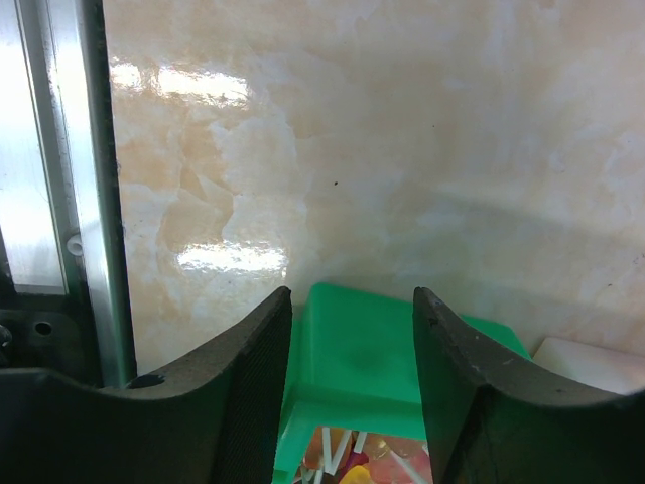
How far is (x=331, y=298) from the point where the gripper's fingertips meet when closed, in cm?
3.7

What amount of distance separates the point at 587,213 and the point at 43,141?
222 mm

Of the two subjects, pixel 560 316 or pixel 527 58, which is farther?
pixel 560 316

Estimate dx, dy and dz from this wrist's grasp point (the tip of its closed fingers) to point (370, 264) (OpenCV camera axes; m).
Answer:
(0.011, -0.009, 0.045)

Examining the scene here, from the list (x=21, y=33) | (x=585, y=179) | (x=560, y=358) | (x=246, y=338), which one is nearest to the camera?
(x=246, y=338)

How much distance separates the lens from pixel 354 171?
0.572ft

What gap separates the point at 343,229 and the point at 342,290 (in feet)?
0.093

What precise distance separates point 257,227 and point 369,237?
0.156 feet

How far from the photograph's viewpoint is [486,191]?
0.586 feet

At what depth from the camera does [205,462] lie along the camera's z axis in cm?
6.2

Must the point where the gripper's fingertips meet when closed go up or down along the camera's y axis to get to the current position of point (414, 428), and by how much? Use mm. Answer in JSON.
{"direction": "down", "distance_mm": 39}

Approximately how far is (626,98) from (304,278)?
0.151 metres

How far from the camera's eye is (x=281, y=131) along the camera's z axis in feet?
0.547

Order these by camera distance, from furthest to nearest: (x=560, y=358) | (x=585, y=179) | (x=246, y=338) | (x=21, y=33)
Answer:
(x=560, y=358), (x=585, y=179), (x=21, y=33), (x=246, y=338)

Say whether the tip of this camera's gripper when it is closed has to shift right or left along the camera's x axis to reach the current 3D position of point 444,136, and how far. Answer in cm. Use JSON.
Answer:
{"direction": "right", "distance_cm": 3.8}

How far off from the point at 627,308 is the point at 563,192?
0.080 metres

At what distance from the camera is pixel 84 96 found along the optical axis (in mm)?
160

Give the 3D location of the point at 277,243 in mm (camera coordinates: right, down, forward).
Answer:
(-19, 1, 188)

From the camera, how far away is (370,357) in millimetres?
154

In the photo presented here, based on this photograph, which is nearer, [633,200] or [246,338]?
[246,338]

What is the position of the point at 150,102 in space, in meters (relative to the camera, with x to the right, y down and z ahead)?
(-0.062, -0.051, 0.162)

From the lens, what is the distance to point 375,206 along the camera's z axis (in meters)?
0.181

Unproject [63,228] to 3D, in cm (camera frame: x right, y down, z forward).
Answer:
(-10.5, -0.6, 18.4)

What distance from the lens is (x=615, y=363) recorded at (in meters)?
0.207

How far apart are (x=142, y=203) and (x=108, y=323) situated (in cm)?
6.4

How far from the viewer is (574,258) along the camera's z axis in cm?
19.4

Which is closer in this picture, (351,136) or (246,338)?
(246,338)
